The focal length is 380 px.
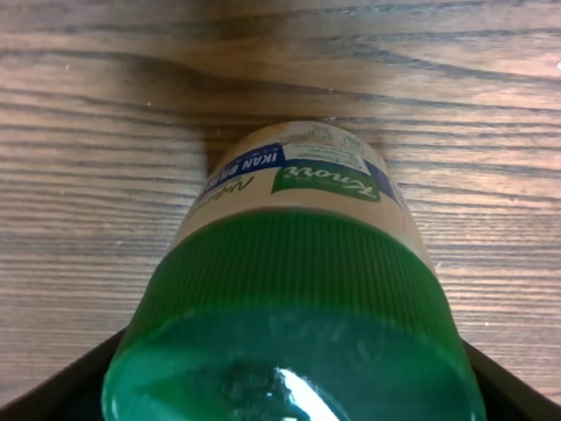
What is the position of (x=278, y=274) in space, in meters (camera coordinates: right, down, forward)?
(0.000, 0.010, 0.062)

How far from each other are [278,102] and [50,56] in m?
0.071

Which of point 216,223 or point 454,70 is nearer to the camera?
point 216,223

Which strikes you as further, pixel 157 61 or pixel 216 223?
pixel 157 61

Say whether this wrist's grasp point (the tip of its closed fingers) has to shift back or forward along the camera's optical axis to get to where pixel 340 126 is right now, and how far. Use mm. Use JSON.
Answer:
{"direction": "forward", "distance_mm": 32}

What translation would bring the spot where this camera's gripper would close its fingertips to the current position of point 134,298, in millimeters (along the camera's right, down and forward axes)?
(-63, 5, 70)

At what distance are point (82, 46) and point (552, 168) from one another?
0.163 m

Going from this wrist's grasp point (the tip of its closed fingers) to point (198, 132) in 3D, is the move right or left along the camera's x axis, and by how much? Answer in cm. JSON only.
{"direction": "left", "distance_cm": 2.8}

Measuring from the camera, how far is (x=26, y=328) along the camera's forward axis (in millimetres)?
175

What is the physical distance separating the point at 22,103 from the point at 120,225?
5.2 cm

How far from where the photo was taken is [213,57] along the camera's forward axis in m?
0.116

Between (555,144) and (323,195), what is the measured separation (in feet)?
0.334

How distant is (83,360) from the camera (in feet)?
0.236

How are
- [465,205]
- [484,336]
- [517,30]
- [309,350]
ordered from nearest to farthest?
[309,350] → [517,30] → [465,205] → [484,336]

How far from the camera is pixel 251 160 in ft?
0.323

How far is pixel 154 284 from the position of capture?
0.073 metres

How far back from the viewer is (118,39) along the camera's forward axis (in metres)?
0.114

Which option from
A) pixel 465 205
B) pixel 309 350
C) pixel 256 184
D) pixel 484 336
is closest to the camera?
pixel 309 350

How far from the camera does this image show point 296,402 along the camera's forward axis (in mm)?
61

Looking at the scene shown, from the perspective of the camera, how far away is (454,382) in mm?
60

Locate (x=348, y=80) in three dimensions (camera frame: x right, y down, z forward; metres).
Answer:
(0.022, -0.041, 0.119)

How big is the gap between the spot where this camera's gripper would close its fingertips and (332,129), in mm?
68

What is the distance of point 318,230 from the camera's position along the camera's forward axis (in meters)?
0.071

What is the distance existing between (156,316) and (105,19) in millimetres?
93

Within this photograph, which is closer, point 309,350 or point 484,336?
point 309,350

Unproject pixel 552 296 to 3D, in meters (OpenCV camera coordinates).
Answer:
(0.120, 0.038, 0.164)

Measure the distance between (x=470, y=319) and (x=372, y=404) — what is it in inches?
5.26
